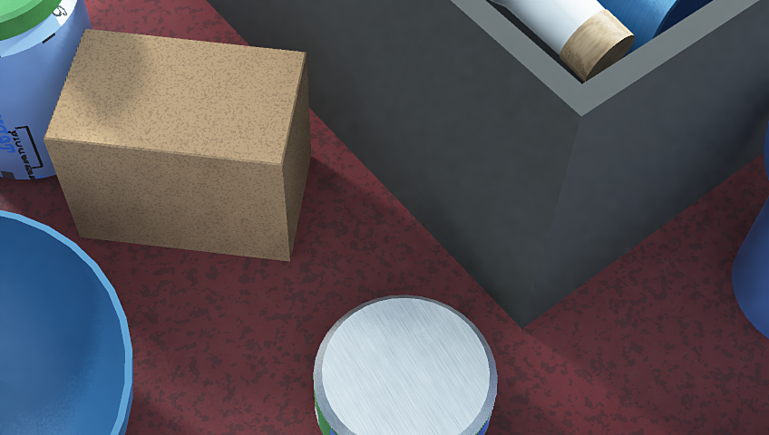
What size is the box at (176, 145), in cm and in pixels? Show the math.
Physical span ≈ 10.9 cm
Opposite edges: (165, 247), (189, 40)
Span in the image = √((189 - 165)² + (247 - 40)²) = 208 px
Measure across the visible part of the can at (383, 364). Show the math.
Physical span ≈ 8.3 cm
Opposite edges: (315, 364), (495, 364)
Span in the image = 495 - 315 = 180 px
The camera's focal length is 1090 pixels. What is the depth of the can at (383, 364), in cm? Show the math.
Depth = focal length × physical span / span in the image = 1090 × 8.3 / 180 = 50.3 cm
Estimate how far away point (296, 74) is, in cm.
53.0
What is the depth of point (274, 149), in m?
0.504
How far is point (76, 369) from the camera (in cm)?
51.5
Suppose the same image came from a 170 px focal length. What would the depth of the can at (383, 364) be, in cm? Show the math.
Depth = focal length × physical span / span in the image = 170 × 8.3 / 180 = 7.8 cm
